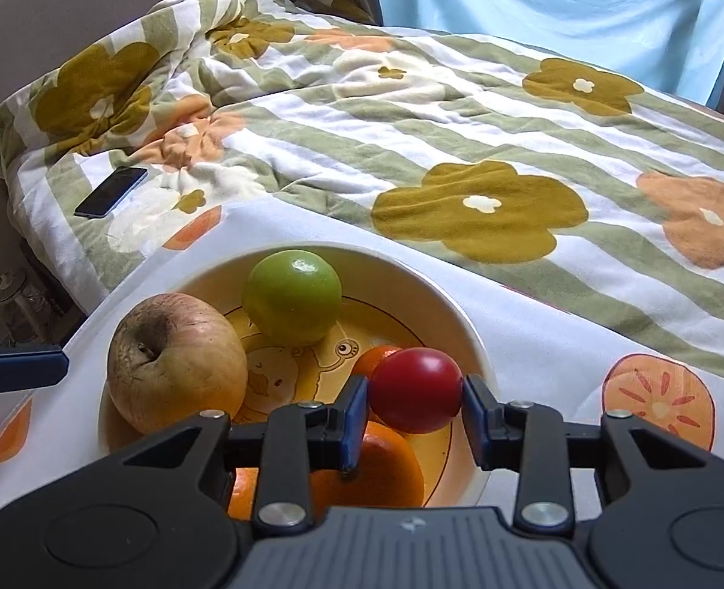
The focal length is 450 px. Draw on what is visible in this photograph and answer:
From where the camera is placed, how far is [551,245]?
0.524 m

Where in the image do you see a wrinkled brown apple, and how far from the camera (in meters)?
(178, 369), 0.175 meters

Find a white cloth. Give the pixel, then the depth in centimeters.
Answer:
(556, 342), 24.7 centimeters

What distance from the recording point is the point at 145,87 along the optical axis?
764 mm

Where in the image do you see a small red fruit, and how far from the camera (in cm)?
[416, 397], 13.1 cm

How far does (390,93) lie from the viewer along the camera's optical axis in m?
0.839

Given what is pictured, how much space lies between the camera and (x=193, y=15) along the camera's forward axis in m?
0.771

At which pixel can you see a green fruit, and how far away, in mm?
(293,297), 222 mm

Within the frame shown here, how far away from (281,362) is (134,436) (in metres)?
0.091

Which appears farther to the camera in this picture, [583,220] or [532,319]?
[583,220]

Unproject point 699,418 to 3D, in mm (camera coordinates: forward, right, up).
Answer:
(200, 196, -76)

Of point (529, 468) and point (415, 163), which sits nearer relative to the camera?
point (529, 468)

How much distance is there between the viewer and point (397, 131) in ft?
2.498

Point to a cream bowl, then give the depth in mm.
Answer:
[448,300], 226 mm

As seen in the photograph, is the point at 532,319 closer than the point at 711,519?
No

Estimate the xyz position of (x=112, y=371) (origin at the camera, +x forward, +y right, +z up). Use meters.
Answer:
(0.182, -0.116, -0.036)

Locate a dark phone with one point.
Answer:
(112, 192)

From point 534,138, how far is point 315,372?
0.661 meters

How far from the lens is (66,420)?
0.739 feet

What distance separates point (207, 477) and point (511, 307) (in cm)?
23.0

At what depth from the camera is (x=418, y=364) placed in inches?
5.31

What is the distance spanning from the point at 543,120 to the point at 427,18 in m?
0.823

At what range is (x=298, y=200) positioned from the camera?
65.7 centimetres
